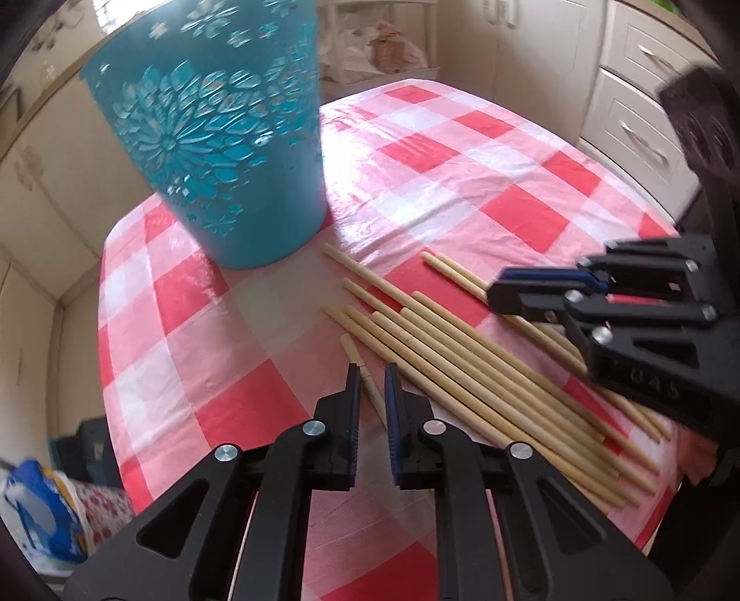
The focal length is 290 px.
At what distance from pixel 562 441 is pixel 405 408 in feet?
0.30

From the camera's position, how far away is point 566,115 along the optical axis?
52.6 cm

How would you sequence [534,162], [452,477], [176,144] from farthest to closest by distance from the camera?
[534,162] > [176,144] > [452,477]

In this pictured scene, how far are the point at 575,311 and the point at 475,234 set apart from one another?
99 mm

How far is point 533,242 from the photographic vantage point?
173 millimetres

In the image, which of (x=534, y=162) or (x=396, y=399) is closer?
(x=396, y=399)

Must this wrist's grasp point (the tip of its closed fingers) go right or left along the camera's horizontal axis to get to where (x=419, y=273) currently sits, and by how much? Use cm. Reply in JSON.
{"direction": "right", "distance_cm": 3.1}

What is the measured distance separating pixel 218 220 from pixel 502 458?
0.17m

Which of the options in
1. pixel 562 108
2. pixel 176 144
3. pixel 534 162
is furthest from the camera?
pixel 562 108

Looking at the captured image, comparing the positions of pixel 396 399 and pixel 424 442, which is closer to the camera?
pixel 424 442

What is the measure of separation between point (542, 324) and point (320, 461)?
0.14 meters

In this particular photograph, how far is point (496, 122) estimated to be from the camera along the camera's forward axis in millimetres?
266

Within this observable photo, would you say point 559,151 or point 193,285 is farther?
point 559,151

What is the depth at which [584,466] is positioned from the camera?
93mm

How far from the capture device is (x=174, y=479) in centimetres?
10.6

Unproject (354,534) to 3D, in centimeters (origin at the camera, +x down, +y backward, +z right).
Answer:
(10.5, -9.6, -0.6)

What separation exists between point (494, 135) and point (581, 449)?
29.7 centimetres

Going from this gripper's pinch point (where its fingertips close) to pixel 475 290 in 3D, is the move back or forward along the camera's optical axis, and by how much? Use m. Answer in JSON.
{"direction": "forward", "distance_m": 0.025}

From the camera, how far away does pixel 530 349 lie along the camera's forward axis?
0.444ft

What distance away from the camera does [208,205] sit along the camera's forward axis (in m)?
0.13

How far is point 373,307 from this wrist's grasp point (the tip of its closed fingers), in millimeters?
41

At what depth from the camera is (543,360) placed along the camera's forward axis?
13.1 centimetres

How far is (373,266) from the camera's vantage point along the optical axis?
17.2 cm

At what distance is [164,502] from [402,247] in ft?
0.57

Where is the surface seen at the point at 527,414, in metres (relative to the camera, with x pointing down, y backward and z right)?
(0.056, -0.115, 0.078)

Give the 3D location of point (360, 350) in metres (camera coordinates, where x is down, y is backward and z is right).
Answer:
(0.026, -0.145, -0.004)

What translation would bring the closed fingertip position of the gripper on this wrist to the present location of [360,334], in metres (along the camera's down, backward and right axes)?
(-0.017, -0.019, -0.004)
